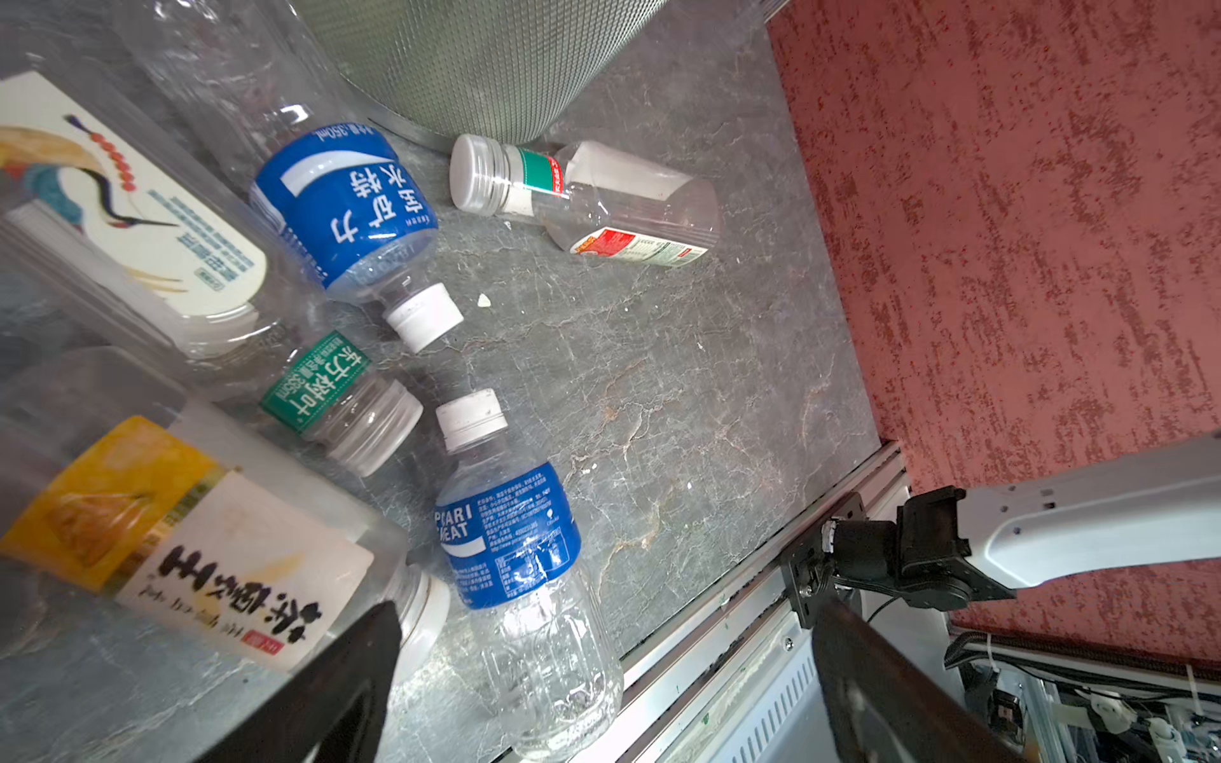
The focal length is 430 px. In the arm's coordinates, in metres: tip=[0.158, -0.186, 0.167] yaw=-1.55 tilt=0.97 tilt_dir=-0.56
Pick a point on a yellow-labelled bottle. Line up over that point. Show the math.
Yellow-labelled bottle: pixel (185, 549)
Spot straight below the gripper: (425, 576)
Gap right in the picture ≈ -0.078 m
Gap up in the picture ≈ 0.015 m
Picture right, in the arm's axes = (cos(yaw), sin(yaw)) = (cos(-1.55), sin(-1.55)) = (0.021, -1.000)
Picture up, in the arm's axes = (-sin(yaw), cos(yaw)) = (1.000, 0.021)
Move = gap right * picture right + gap up * picture up = -0.078 * (0.021, -1.000) + 0.015 * (1.000, 0.021) = (0.013, 0.078) m
New position = tip + move = (0.158, -0.186) + (0.013, 0.078) = (0.171, -0.108) m
Distance to move = sqrt(0.013^2 + 0.078^2) = 0.079 m
Lined up before the move (within 0.02 m)? 0.079 >= 0.02, so no
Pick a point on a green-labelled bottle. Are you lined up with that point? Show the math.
Green-labelled bottle: pixel (331, 396)
Spot straight below the gripper: (425, 576)
Gap right in the picture ≈ -0.046 m
Gap up in the picture ≈ 0.066 m
Picture right, in the arm's axes = (cos(yaw), sin(yaw)) = (cos(-1.55), sin(-1.55)) = (0.021, -1.000)
Picture up, in the arm's axes = (-sin(yaw), cos(yaw)) = (1.000, 0.021)
Move = gap right * picture right + gap up * picture up = -0.046 * (0.021, -1.000) + 0.066 * (1.000, 0.021) = (0.065, 0.047) m
New position = tip + move = (0.158, -0.186) + (0.065, 0.047) = (0.223, -0.139) m
Distance to move = sqrt(0.065^2 + 0.047^2) = 0.080 m
Lined up (within 0.02 m)? 0.080 >= 0.02, so no
